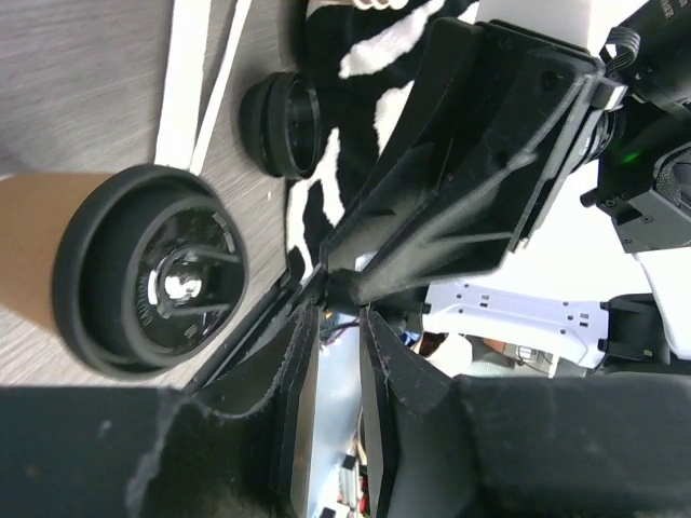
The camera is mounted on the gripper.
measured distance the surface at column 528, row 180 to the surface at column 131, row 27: 23.1 cm
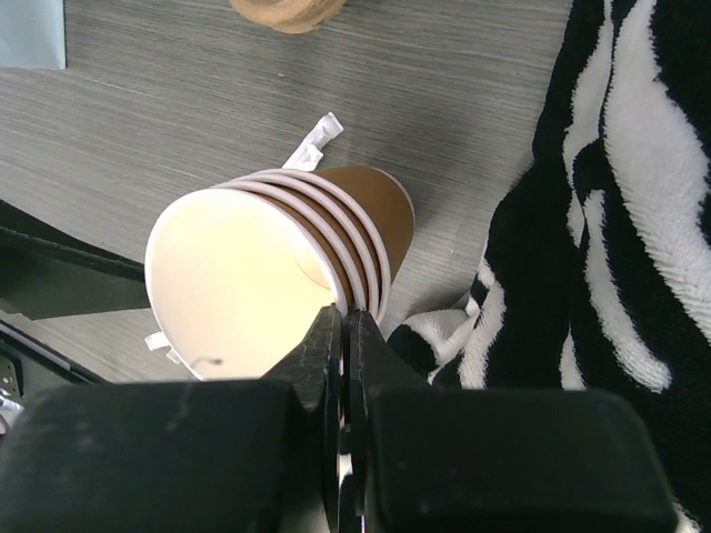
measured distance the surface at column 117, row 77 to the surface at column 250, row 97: 12.6 cm
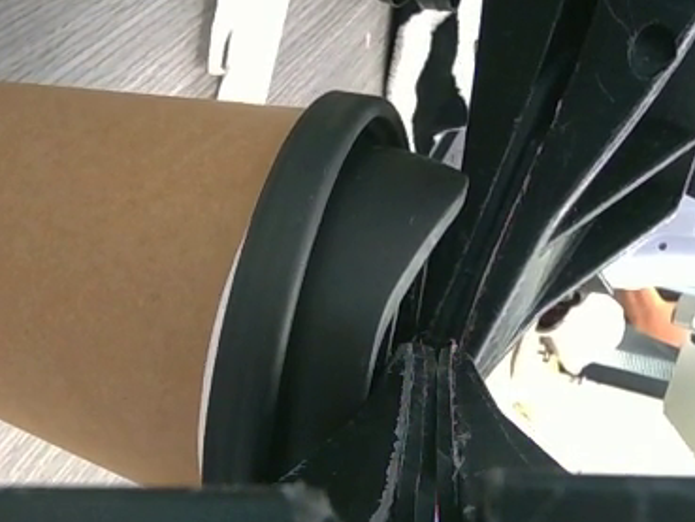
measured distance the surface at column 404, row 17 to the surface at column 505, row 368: 66.8 cm
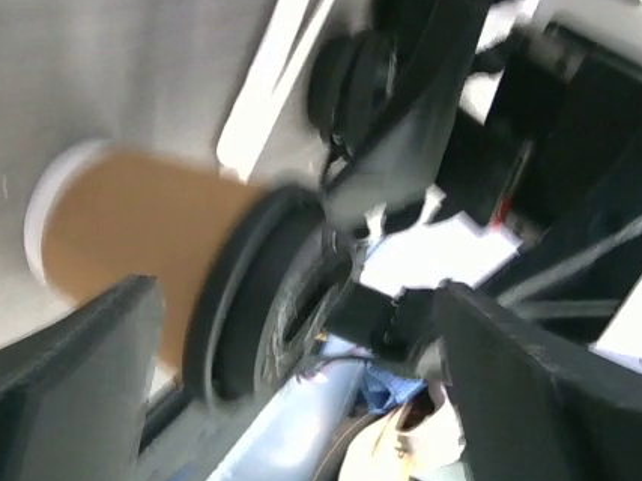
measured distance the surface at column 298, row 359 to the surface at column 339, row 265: 3.9 cm
